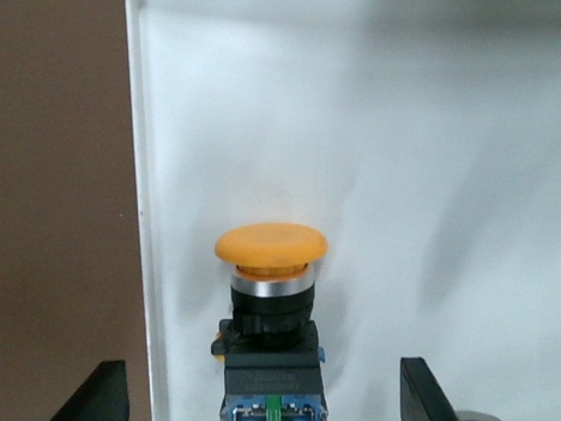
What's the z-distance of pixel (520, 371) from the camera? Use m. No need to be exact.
Close to 0.20 meters.

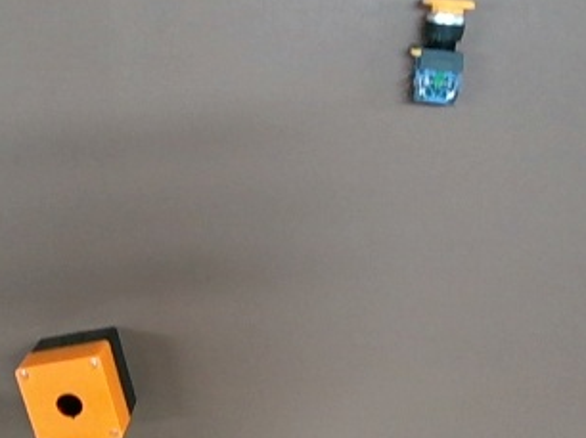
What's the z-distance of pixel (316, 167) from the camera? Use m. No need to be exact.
Close to 0.61 meters.

